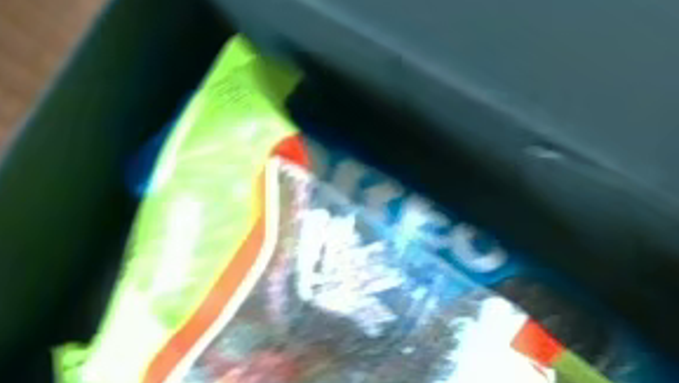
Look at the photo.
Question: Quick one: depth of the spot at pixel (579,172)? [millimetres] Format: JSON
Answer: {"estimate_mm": 178}

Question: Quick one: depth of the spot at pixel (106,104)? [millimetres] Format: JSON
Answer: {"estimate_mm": 229}

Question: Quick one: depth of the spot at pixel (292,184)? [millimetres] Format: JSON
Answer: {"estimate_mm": 200}

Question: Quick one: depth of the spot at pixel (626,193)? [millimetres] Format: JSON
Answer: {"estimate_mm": 171}

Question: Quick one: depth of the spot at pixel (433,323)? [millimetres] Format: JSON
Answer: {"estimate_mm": 187}

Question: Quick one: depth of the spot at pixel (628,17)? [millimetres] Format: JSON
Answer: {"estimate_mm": 200}

